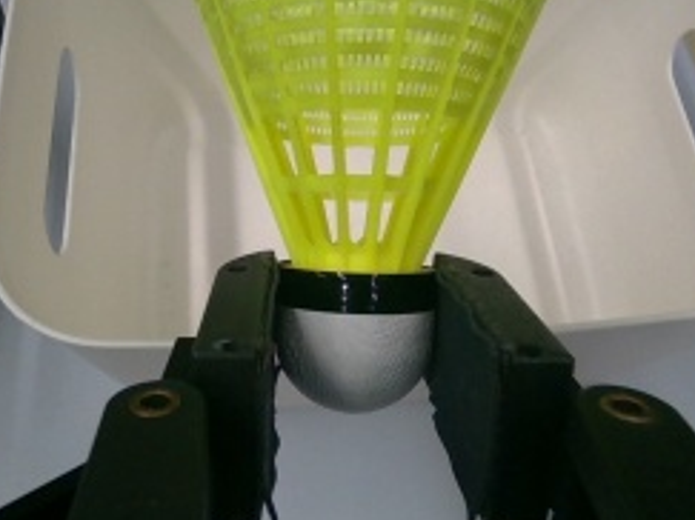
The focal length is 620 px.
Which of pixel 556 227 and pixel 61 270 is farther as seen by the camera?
pixel 556 227

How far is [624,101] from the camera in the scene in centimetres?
30.3

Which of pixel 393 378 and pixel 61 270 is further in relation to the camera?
pixel 61 270

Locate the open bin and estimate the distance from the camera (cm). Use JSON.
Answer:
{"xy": [602, 184], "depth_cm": 32.1}

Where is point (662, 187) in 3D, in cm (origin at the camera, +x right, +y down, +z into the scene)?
(13.6, -3.2, 28.2)

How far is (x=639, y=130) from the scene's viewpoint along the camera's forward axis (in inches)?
11.60

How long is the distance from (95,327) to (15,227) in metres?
0.07

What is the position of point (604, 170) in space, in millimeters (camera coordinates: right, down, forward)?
(126, -44, 318)

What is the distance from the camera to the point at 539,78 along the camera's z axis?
344 mm

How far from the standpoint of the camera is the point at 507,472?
2.99 inches

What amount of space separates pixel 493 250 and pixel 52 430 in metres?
0.23

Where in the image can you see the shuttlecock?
(373,87)

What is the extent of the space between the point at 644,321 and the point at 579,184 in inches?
7.24

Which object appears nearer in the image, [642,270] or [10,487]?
[10,487]

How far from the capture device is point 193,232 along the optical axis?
1.028 ft

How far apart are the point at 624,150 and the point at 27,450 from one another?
31.0cm

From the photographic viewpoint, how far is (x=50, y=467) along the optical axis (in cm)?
26.8

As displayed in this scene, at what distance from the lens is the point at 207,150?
33.2cm

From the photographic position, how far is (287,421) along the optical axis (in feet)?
0.95
